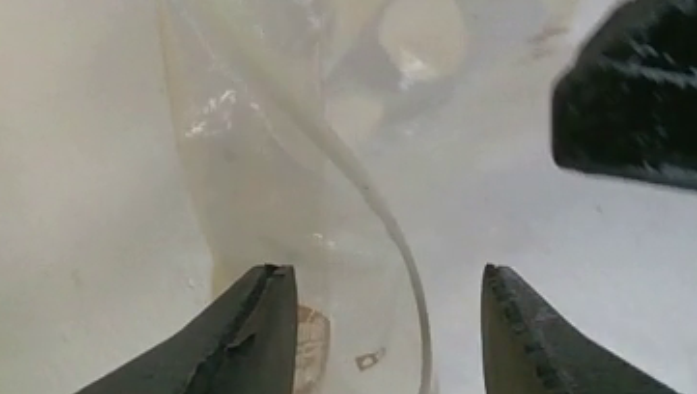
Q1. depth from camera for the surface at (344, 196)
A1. 0.339 m.

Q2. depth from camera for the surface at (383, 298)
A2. 0.340 m.

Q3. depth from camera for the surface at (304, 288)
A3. 0.340 m.

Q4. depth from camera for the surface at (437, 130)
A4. 0.341 m.

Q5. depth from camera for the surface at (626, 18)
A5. 0.106 m.

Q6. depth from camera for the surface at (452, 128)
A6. 0.341 m.

